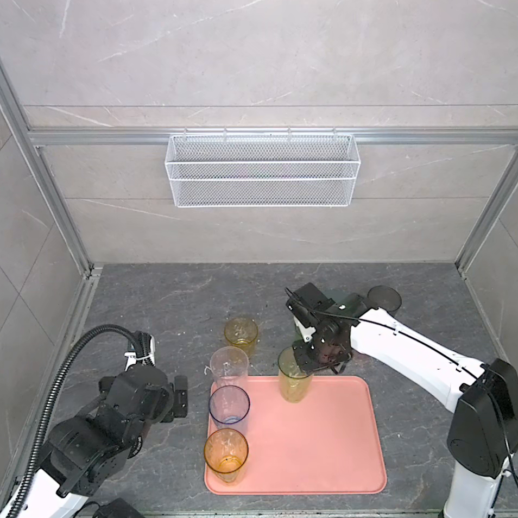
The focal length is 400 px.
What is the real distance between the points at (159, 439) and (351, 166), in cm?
76.2
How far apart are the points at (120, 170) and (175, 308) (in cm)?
39.5
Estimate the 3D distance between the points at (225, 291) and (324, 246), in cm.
33.5
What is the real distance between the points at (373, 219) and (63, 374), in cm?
94.7
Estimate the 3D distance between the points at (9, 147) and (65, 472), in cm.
79.4
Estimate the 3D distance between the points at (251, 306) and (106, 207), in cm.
49.1
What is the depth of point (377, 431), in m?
0.885
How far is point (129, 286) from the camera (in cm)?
118.1
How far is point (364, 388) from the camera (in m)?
0.959
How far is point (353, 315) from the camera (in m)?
0.614
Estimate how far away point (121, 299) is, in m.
1.157
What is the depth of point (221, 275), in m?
1.221
